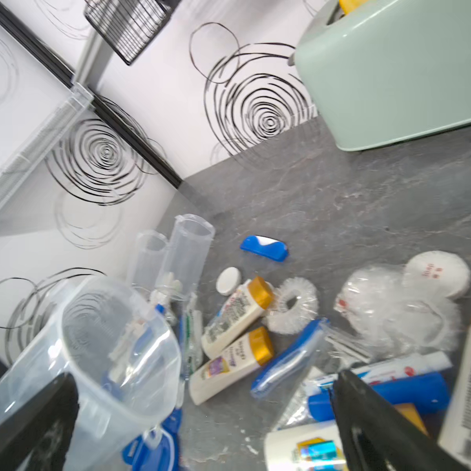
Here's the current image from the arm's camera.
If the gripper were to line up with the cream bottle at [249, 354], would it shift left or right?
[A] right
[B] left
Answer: A
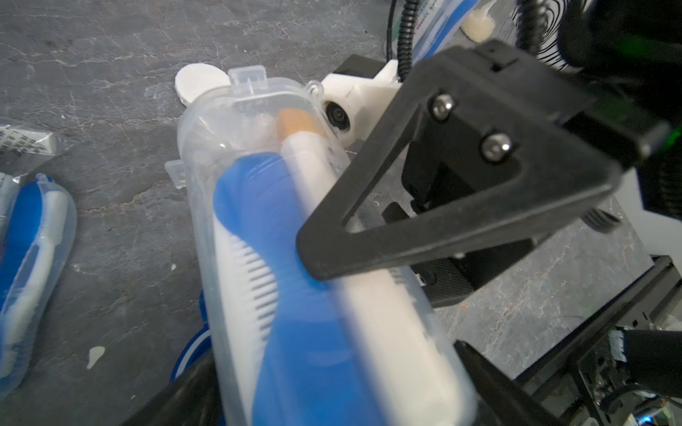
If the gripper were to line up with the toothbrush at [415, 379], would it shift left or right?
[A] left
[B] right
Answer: B
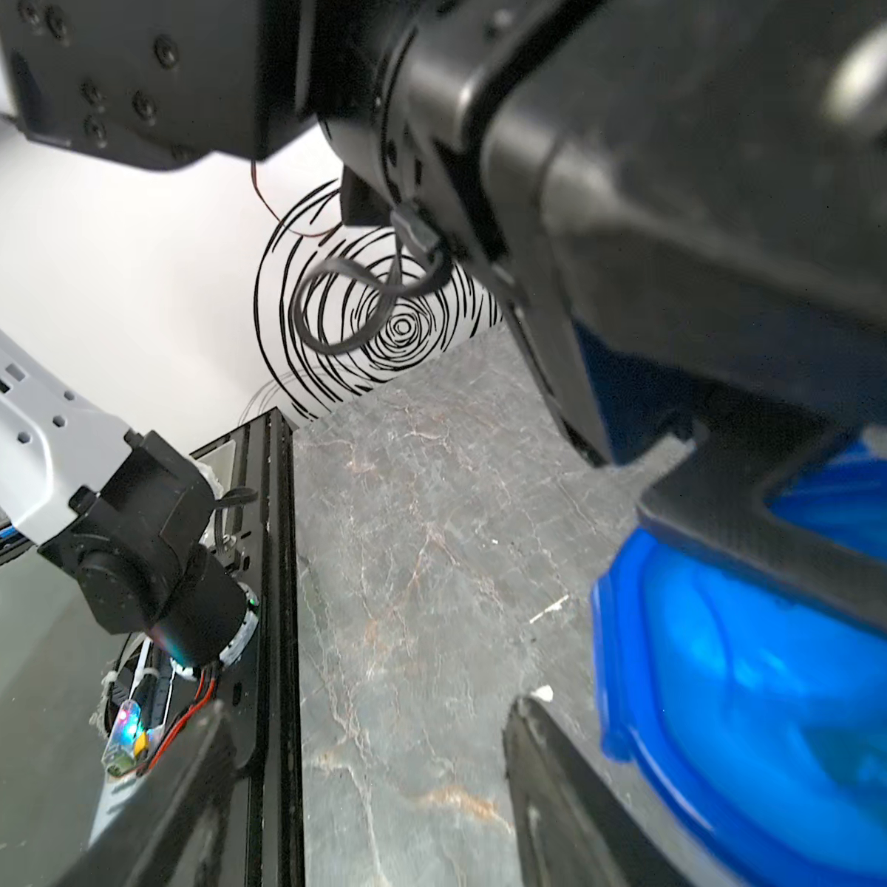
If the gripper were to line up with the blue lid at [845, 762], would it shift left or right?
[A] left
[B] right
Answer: B
